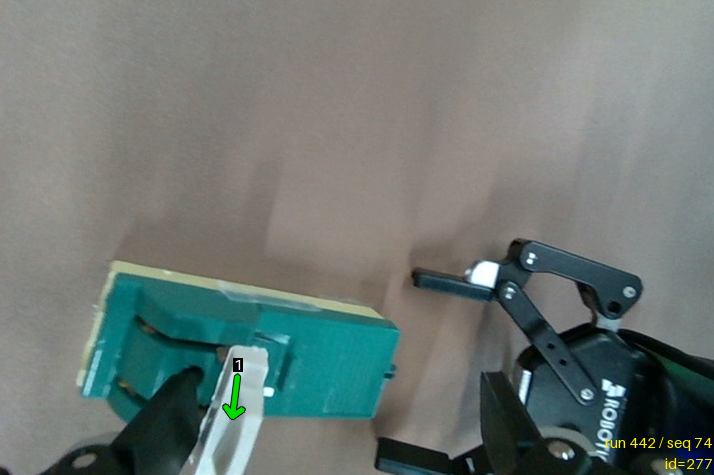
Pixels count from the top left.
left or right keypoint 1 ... left
